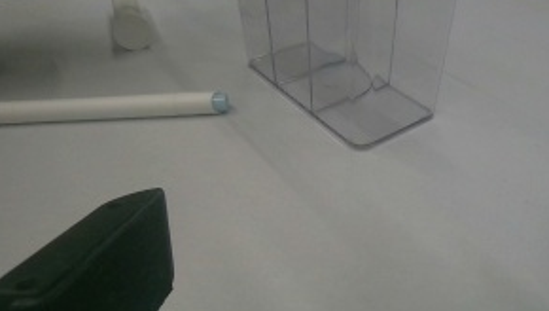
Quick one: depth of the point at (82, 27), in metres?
0.368 m

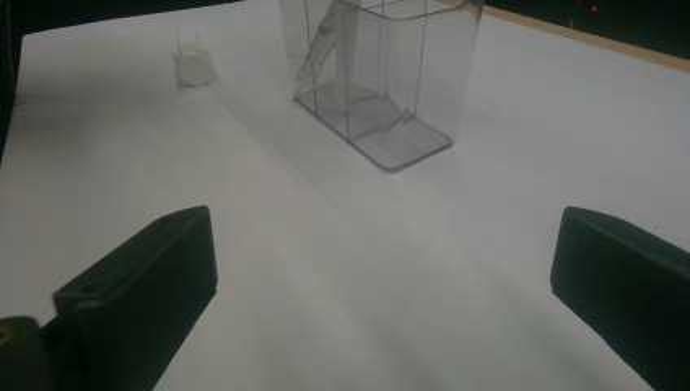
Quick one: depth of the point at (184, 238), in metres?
0.070 m

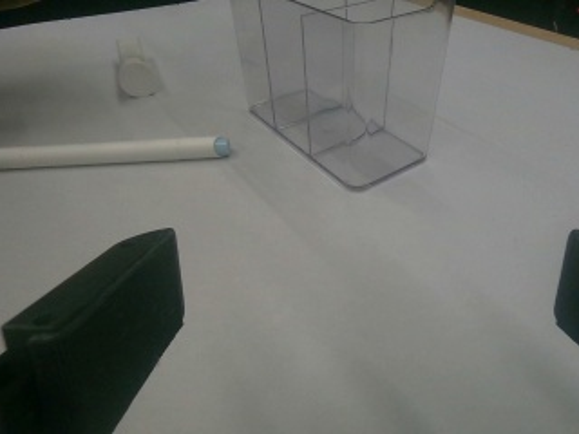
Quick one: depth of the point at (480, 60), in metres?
0.341 m

